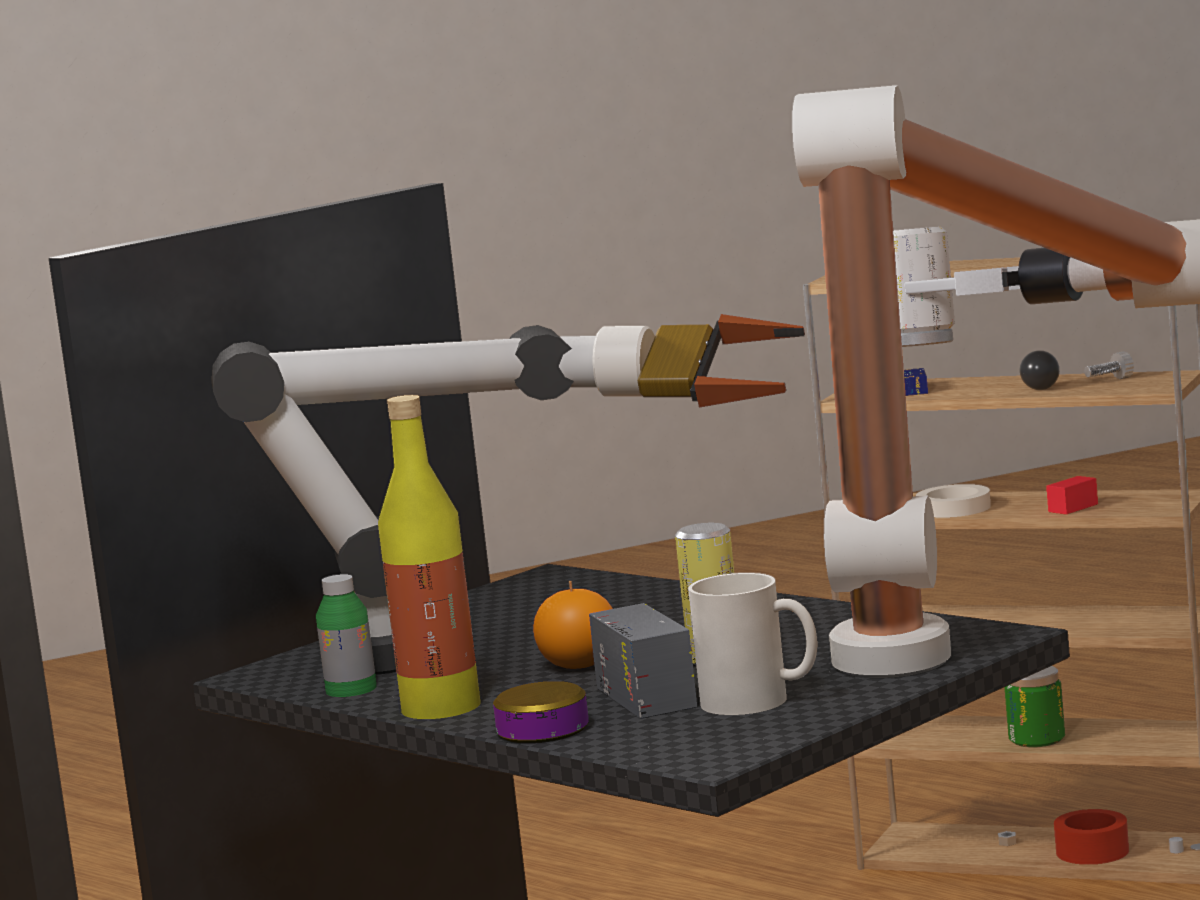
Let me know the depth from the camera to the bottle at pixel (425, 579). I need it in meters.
2.58
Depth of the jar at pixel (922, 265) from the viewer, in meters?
2.97
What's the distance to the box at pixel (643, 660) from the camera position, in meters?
2.52
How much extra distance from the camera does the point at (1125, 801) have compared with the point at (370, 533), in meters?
1.58
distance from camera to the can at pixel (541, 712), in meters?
2.48
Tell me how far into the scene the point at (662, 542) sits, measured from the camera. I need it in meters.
6.43
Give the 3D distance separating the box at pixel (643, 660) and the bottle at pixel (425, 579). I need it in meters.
0.22
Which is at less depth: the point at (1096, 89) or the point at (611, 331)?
point at (611, 331)
